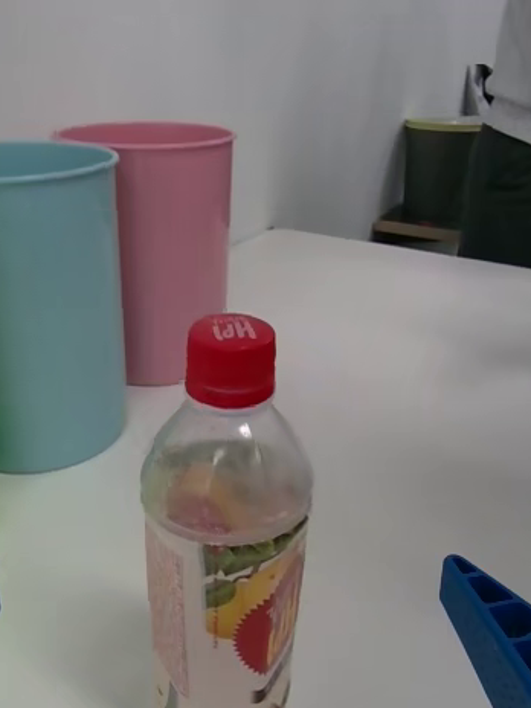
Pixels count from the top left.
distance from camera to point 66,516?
0.415 m

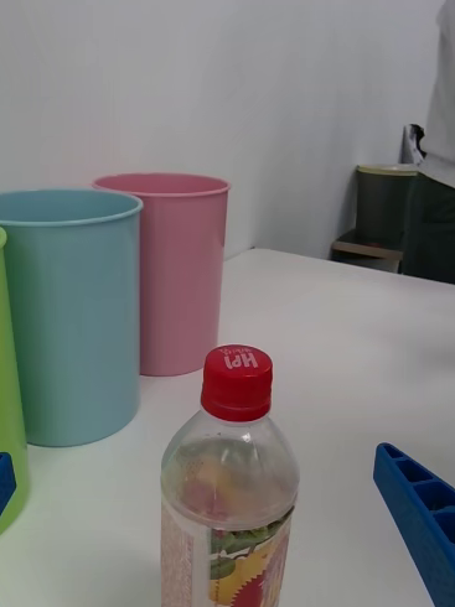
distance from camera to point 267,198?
1.161 m

